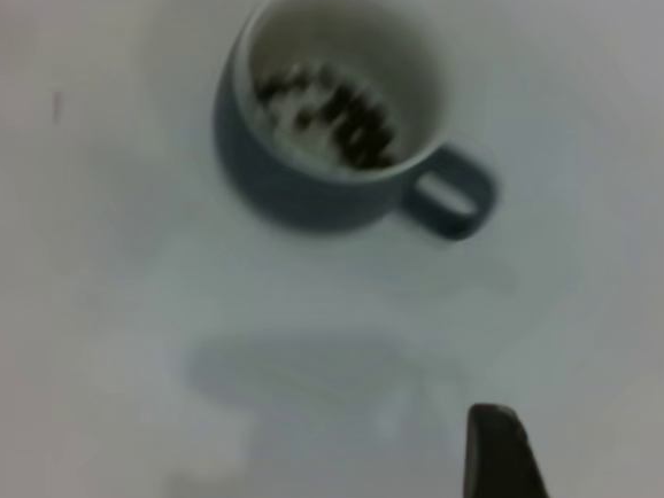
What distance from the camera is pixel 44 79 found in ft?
1.05

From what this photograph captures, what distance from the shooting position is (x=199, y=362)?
305 millimetres

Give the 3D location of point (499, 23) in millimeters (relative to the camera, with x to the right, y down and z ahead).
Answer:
(88, -120, 374)

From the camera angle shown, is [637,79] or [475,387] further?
[637,79]

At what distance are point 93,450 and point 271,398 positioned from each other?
0.08m

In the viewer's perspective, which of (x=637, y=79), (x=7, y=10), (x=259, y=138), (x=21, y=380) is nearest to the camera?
(x=259, y=138)

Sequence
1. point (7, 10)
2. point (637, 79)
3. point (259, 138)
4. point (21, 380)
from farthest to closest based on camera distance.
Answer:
point (637, 79), point (7, 10), point (21, 380), point (259, 138)

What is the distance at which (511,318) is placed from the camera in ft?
1.12

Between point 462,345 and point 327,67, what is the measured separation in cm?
14.6

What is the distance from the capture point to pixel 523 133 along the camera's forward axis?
362 mm

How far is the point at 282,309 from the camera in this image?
1.043ft

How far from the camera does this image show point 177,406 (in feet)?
0.98

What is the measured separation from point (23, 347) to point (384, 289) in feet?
0.52

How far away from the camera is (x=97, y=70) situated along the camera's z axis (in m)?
0.33

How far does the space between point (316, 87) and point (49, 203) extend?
0.13 m

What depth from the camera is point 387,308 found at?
0.33m

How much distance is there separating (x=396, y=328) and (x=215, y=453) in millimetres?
99

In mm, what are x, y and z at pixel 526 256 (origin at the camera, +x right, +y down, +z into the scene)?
(97, 4, 348)

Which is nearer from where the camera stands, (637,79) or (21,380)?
(21,380)

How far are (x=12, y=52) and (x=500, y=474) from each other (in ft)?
1.00

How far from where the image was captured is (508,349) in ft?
1.10

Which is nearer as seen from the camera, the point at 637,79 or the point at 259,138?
the point at 259,138

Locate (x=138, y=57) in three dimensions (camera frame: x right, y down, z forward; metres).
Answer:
(-0.090, -0.089, 0.332)
